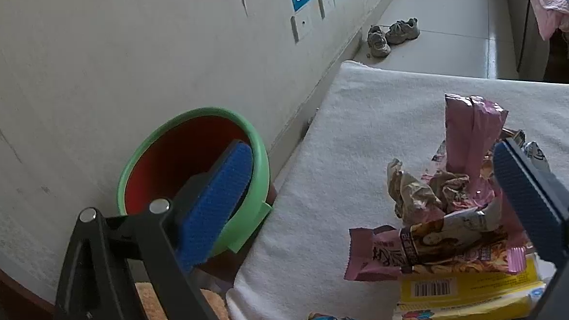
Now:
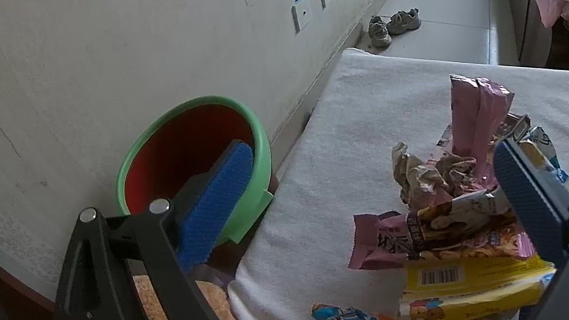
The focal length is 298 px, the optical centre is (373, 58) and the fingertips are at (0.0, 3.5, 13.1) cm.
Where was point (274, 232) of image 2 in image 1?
[273, 243]
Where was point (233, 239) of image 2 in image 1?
[231, 249]
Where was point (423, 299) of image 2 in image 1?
[415, 311]
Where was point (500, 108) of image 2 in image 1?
[493, 126]
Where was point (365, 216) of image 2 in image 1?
[360, 230]
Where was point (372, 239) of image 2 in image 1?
[368, 252]
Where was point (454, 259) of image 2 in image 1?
[446, 273]
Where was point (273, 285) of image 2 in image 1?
[272, 294]
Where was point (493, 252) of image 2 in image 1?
[483, 267]
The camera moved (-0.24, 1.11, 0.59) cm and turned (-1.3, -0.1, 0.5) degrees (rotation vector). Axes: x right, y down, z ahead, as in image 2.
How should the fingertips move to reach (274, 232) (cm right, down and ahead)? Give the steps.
In image 1: (273, 243)
Lens distortion: too large to triangulate
Depth ≈ 26.8 cm
Right of the camera ≈ -10.7 cm
Down from the camera ≈ 18.9 cm
From the fingertips = (right, down, depth) − fingertips = (-10.7, 18.9, 26.8) − (0.0, 3.5, 13.1) = (-10.7, 15.4, 13.7) cm
Between the fingers? no
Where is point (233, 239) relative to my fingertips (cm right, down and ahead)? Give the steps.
In image 1: (231, 249)
Lens distortion: too large to triangulate
Depth ≈ 25.1 cm
Right of the camera ≈ -15.2 cm
Down from the camera ≈ 19.6 cm
From the fingertips = (right, down, depth) − fingertips = (-15.2, 19.6, 25.1) − (0.0, 3.5, 13.1) = (-15.2, 16.1, 12.0) cm
Between the fingers? no
